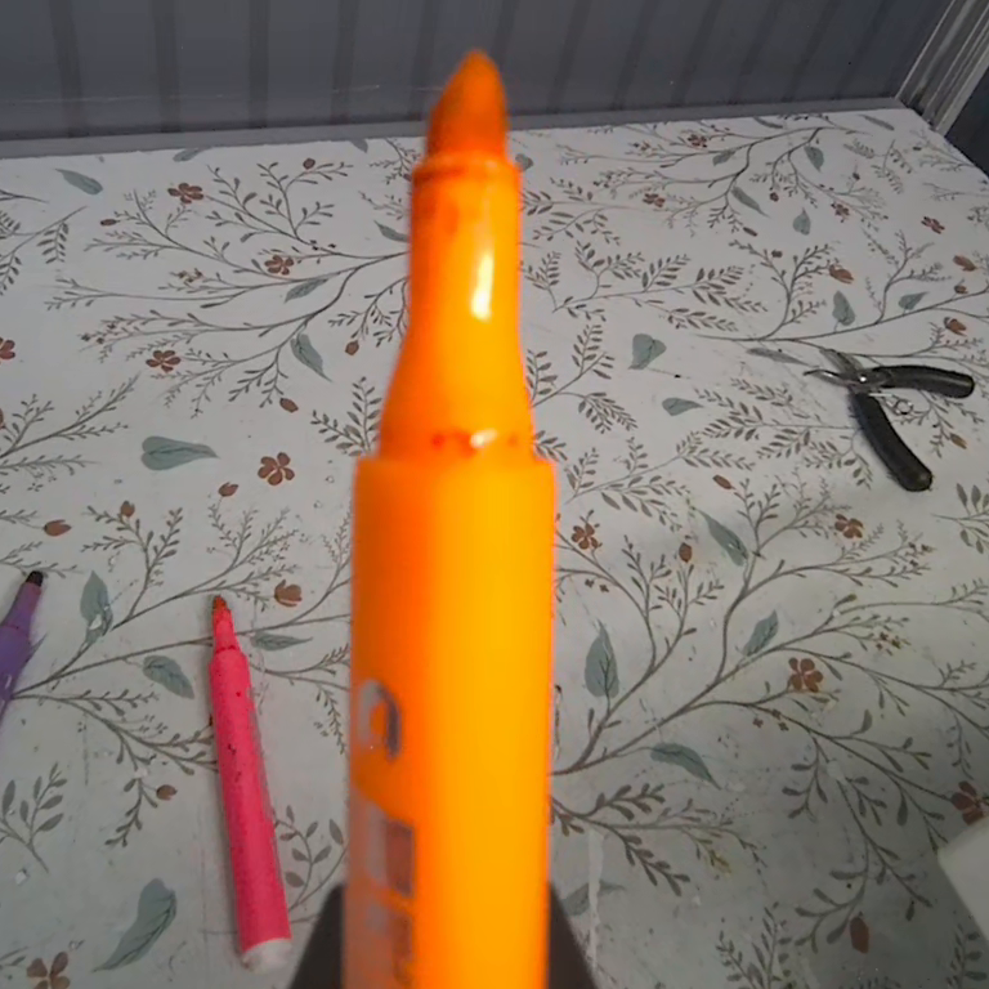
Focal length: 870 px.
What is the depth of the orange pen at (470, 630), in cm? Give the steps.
Actual size ≈ 1.4 cm
Edge pixels: (352, 627), (550, 633)
Size in the image = √((550 - 352)² + (633 - 627)²) = 198 px
Depth = focal length × actual size / size in the image = 870 × 1.4 / 198 = 6.2 cm
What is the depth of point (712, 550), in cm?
40.2
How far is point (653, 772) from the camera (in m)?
0.330
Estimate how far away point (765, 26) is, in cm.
67.4
